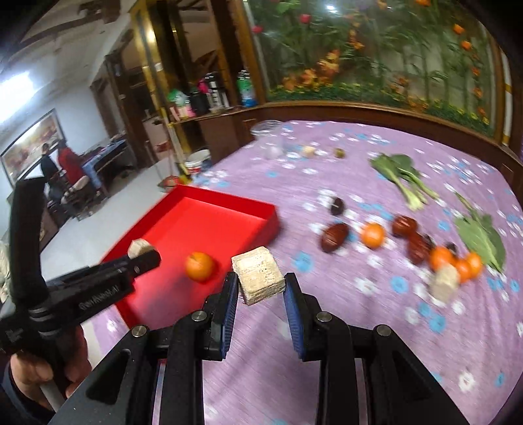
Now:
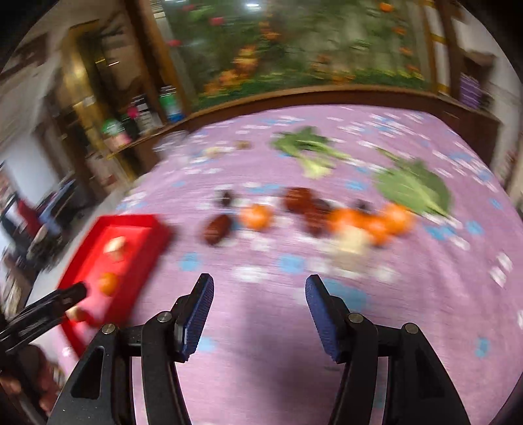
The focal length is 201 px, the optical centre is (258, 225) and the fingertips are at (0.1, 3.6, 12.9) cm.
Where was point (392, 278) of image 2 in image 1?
[463, 312]
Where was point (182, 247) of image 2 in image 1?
[293, 245]
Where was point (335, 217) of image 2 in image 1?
[436, 253]
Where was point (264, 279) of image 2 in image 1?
[378, 294]
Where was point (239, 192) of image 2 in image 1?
[348, 203]
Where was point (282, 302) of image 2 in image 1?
[392, 317]
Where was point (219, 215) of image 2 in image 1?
[337, 223]
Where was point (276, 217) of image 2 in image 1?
[385, 238]
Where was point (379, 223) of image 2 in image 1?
[464, 266]
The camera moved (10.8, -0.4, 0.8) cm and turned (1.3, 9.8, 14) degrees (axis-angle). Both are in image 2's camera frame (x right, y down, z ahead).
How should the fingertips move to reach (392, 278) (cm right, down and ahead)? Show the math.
In image 1: (463, 312)
Lens distortion: too large to triangulate
Estimated depth ~ 15.6 cm
Right of the camera ~ 12.8 cm
Down from the camera ~ 5.0 cm
Offset = (right, down, depth) - fingertips = (12.8, 5.0, 15.6) - (0.1, 3.6, 12.9) = (12.7, 1.4, 2.7) cm
Between the fingers? no
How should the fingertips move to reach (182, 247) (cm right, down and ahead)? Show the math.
In image 1: (293, 245)
Lens distortion: small
With the camera's turn undone = (293, 245) rotated by (-1.3, -9.8, -14) degrees = (263, 244)
Parallax in x = 263 - 182 = 81 px
Pixels from centre = 263 - 258 = 5 px
Depth = (focal length * move right - pixels from centre * move ahead) / parallax = (201 * 10.8 - 5 * 0.8) / 81 = (2170.8 - 4) / 81 = 2166.8 / 81 = 26.8 cm
Right of the camera ~ -10.7 cm
Down from the camera ~ 3.1 cm
Offset = (right, down, depth) - fingertips = (-10.7, 3.1, 26.8) - (0.1, 3.6, 12.9) = (-10.8, -0.5, 13.9) cm
Between the fingers? no
